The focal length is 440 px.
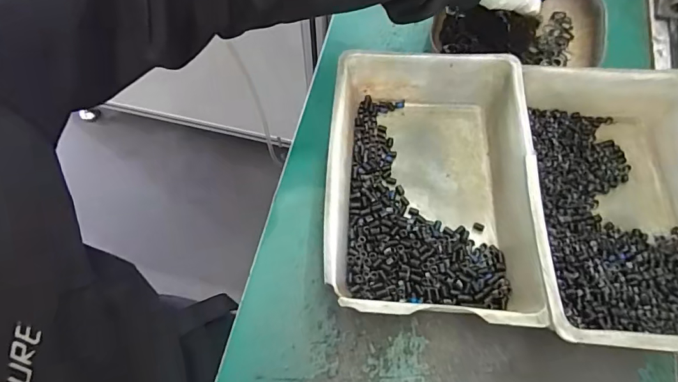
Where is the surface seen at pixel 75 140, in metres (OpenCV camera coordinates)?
(-0.646, -0.124, 1.084)

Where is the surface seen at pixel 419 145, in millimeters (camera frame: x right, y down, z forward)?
(68, -38, 373)

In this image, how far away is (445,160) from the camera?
36.6cm

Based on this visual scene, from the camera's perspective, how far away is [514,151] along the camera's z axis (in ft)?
1.057

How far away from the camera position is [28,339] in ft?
0.611

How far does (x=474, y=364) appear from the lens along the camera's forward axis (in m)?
0.301

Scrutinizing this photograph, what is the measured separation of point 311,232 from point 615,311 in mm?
216

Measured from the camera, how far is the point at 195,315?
434 mm

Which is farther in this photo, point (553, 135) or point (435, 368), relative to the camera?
point (553, 135)

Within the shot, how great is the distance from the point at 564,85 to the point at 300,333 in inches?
10.91

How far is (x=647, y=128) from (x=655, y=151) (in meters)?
0.021

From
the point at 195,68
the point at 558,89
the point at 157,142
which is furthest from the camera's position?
the point at 157,142

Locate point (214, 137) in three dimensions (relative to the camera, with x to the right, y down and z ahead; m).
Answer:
(-0.324, -0.139, 1.152)

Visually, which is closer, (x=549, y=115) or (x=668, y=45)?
(x=549, y=115)

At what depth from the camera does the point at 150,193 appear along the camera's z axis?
42.95 inches

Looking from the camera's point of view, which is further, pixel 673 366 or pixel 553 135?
pixel 553 135

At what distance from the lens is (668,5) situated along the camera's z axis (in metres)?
0.424

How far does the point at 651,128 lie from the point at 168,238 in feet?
3.202

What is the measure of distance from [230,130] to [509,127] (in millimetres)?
896

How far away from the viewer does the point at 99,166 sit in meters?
1.083

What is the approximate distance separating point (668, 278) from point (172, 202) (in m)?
1.013

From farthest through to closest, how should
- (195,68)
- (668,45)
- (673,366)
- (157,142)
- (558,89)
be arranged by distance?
(157,142) > (195,68) > (668,45) > (558,89) > (673,366)

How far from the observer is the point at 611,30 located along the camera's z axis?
437mm
